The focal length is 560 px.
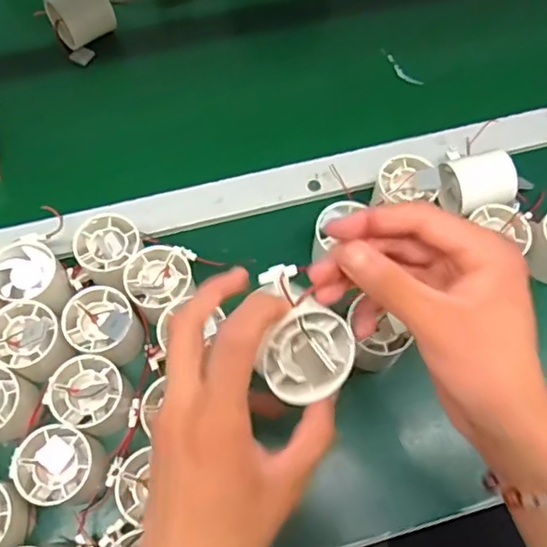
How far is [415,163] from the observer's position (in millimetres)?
502

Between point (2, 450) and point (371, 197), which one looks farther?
point (371, 197)

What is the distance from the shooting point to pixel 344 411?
0.66 meters

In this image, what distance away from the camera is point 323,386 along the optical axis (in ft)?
1.03

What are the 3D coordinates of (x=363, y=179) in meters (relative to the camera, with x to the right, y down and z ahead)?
(0.085, -0.089, 0.525)

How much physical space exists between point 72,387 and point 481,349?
29.7 cm

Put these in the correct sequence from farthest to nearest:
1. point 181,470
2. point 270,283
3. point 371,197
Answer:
point 371,197, point 270,283, point 181,470

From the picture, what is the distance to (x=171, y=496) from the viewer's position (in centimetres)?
27.3

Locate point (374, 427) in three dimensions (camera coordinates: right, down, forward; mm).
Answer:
(117, 179, 646)

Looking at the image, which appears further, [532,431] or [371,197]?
[371,197]

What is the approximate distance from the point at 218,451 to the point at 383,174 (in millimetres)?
313

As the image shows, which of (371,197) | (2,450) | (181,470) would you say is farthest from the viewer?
(371,197)

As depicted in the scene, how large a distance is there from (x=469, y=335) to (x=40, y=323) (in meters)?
0.32

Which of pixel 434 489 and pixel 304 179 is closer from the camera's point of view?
pixel 304 179

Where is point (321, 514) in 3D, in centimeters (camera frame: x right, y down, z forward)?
(5.6, 28.1, 65.1)

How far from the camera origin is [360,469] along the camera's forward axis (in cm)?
64.9

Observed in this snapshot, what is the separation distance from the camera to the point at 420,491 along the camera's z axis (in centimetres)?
62.3

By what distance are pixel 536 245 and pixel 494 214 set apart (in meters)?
0.04

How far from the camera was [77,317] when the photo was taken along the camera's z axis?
0.44m

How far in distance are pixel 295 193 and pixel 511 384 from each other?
31.0 cm

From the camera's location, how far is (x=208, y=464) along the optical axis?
264 mm

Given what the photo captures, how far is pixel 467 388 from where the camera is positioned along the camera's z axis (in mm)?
282

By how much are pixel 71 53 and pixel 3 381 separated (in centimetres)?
36.7
